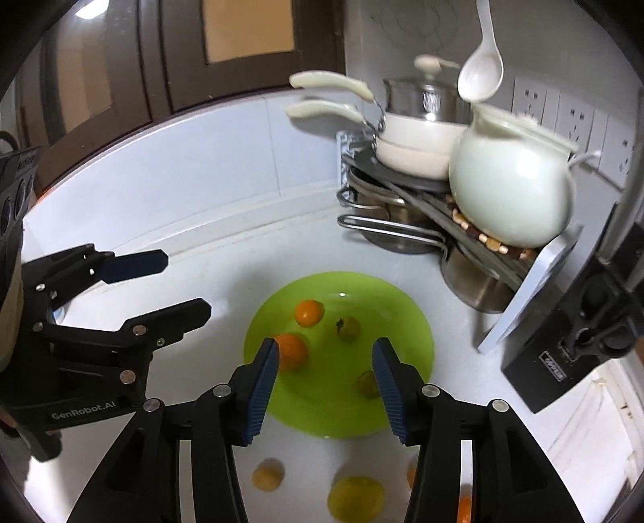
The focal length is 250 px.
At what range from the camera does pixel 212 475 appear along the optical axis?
0.131 feet

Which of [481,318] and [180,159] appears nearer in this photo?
[481,318]

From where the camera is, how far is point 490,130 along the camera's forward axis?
0.15m

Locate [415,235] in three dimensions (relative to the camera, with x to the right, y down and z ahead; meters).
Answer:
(0.126, -0.057, 0.331)

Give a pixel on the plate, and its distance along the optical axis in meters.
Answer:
[342,414], 0.219 meters

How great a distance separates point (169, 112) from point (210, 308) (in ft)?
1.45

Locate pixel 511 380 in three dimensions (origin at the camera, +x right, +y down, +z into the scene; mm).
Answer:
(228, 128, 221)

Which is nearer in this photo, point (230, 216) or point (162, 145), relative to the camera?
point (162, 145)

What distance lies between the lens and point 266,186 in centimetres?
44.9

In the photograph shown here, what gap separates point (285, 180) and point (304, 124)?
11.7 cm

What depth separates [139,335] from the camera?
86 millimetres

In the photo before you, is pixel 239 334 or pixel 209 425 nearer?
pixel 209 425

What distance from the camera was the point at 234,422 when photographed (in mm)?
65

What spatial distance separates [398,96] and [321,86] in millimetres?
116

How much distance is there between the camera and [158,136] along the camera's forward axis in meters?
0.30

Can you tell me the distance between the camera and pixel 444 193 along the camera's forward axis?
285 mm

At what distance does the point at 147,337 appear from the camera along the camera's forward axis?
3.53 inches

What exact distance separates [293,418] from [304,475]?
0.206ft
